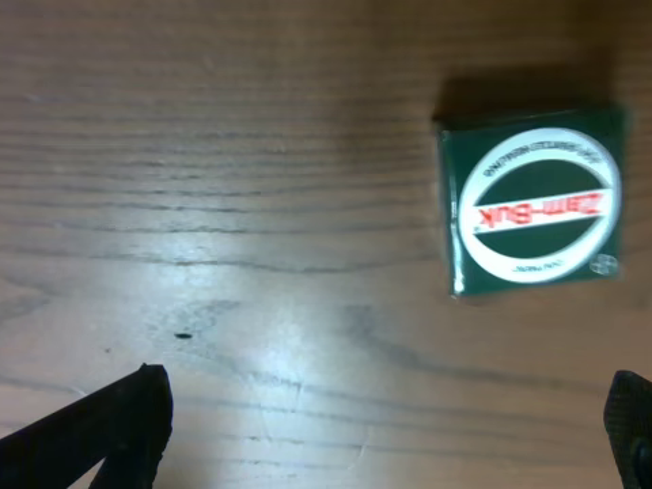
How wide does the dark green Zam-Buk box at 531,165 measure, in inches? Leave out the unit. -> 2.4
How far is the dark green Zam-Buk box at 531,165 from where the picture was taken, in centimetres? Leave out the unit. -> 14.5
